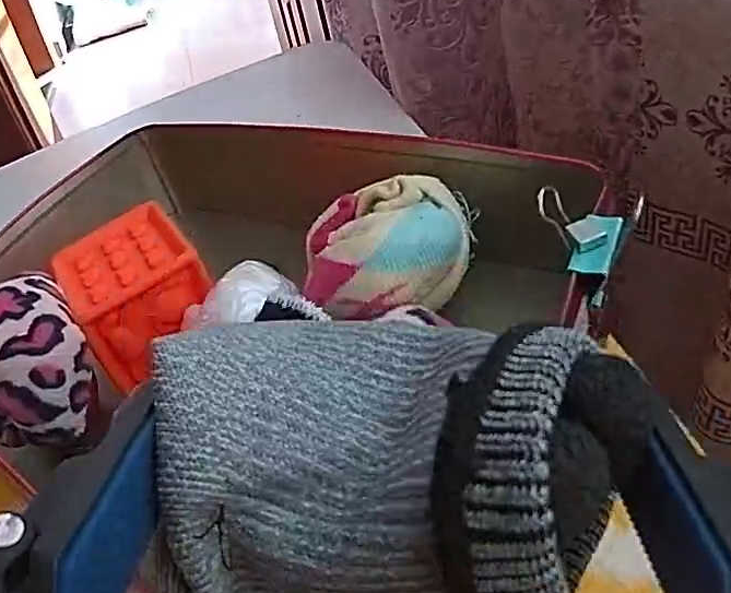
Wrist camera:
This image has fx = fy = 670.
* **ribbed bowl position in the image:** not in the image
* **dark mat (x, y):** not visible
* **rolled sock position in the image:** [363, 475]
